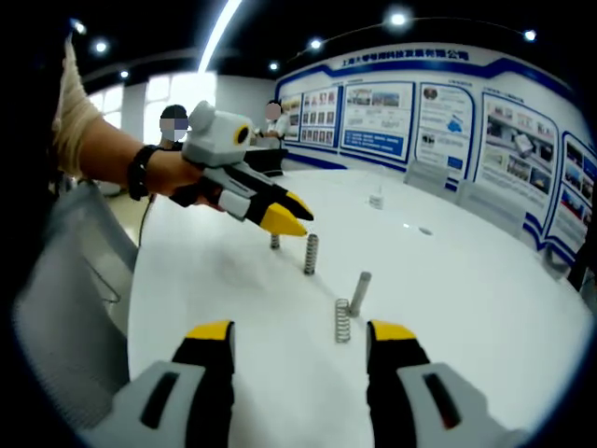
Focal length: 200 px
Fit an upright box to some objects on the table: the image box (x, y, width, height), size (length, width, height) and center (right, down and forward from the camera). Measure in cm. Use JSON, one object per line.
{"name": "grey metal rod", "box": [349, 272, 22, 45], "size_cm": [1.2, 0.8, 5.6], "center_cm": [6.3, 7.5, 18.8]}

